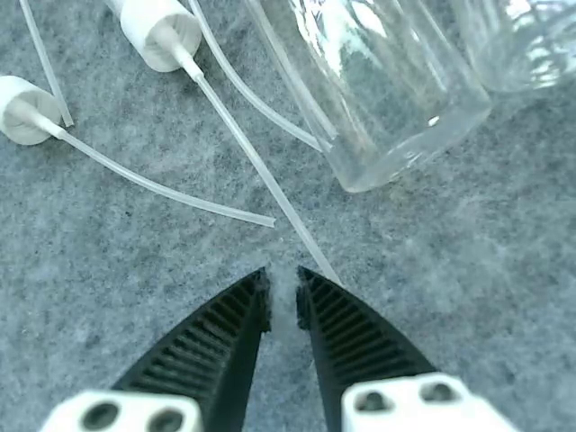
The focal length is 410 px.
lens-to-point <316, 235> distance (m): 0.13
point <316, 235> → point <507, 181> length (m): 0.06
point <432, 58> ↔ point <173, 275> distance (m): 0.11
direct distance point <362, 70>–point <563, 401> (m): 0.11
